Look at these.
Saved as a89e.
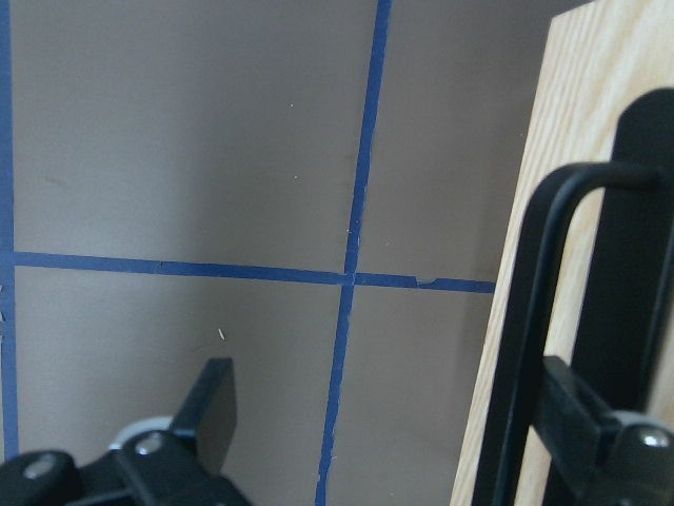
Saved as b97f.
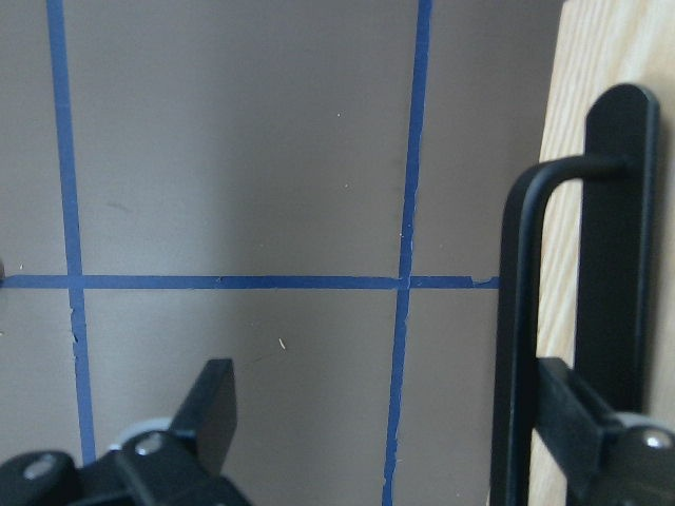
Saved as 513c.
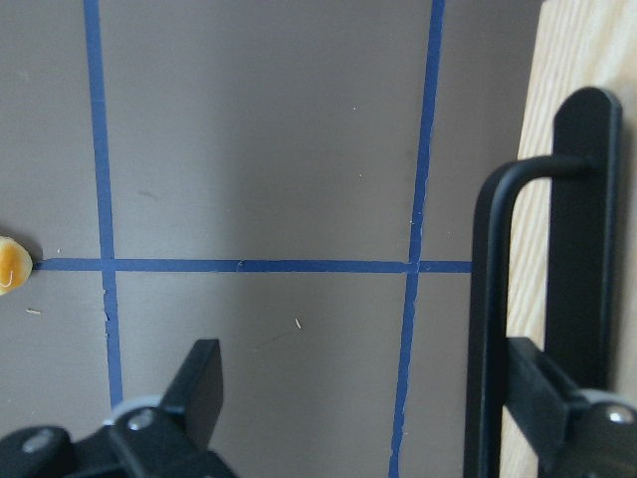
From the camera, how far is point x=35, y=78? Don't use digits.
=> Thirteen inches
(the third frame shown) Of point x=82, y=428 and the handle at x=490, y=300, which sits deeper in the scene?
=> Point x=82, y=428
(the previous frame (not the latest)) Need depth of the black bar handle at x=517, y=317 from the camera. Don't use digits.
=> Five inches
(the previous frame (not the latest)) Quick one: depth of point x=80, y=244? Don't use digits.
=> Thirteen inches
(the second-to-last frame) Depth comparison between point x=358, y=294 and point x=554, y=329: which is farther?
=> Point x=358, y=294
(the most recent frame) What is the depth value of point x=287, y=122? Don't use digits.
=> Thirteen inches
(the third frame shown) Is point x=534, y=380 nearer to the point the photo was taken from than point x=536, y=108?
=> Yes
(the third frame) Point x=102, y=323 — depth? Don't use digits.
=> Fourteen inches
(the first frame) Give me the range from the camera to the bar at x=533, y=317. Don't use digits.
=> Five inches
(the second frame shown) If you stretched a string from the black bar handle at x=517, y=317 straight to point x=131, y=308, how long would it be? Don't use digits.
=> Twelve inches
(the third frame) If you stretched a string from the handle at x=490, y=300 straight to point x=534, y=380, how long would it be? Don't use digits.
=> One inch
